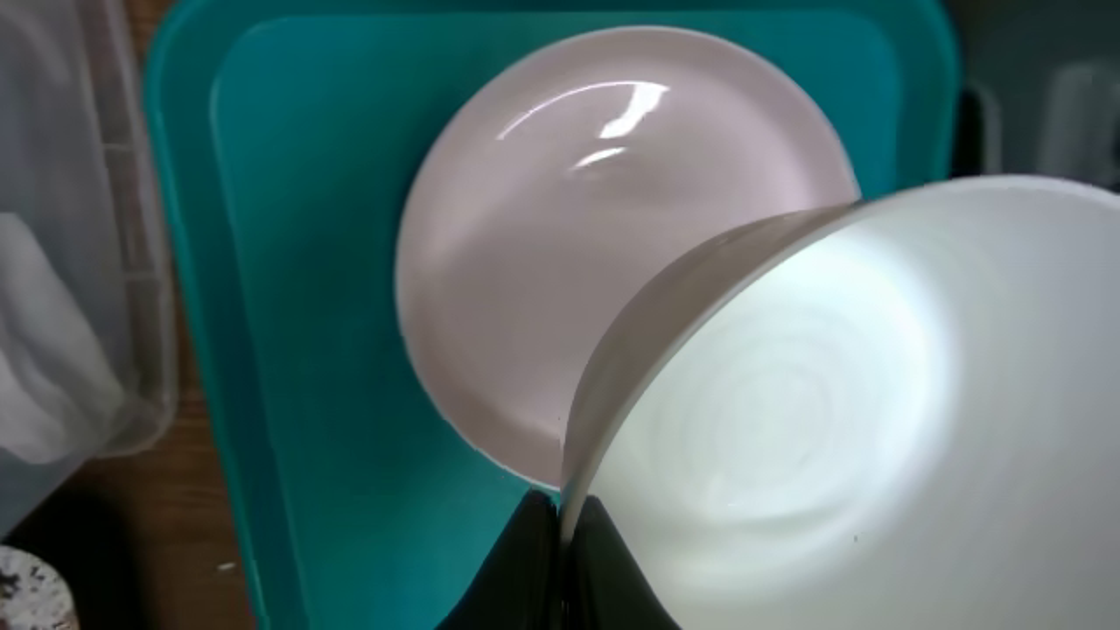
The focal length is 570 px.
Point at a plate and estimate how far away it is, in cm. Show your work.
Location: (578, 228)
Edge pixels: (422, 382), (759, 56)
Apparent size = √((759 - 422)² + (382 - 56)²) = 469 px
Real size ≈ 17.6 cm
Distance = focal length · real size / apparent size = 570 · 17.6 / 469 = 21.4 cm
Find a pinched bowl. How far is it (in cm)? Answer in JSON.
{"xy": [840, 403], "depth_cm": 13.3}
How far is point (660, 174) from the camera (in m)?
0.227
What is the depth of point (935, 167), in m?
0.233
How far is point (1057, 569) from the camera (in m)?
0.123
